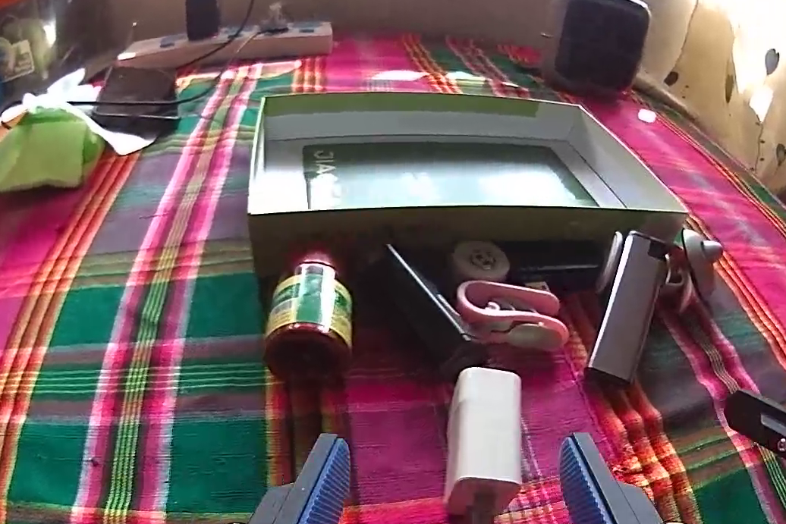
Q1. With one ping from a sonar on the camera, would it pick up the echo off the white plug adapter before the one off the power strip?
A1. yes

Q2. Which vertical rule-of-thirds line is the silver bar nearer to: right or left?
A2. right

Q3. To give the silver bar more sideways clearance from the brown bottle at pixel (307, 315), which way should the silver bar be slid in the image, left or right?
A3. right

Q4. If the box drawn around the pink clip is expanded until it covers the power strip too, which vertical edge of the box stays where it was, the right or left one?
A4. right

Q5. To avoid crossing, the arm entering from the image's left edge should take which object, the power strip or the pink clip?
A5. the power strip

Q6. Suppose a straight sweep across the picture passes the white plug adapter and then the brown bottle at pixel (307, 315). Does it end on the right or left side?
A6. left

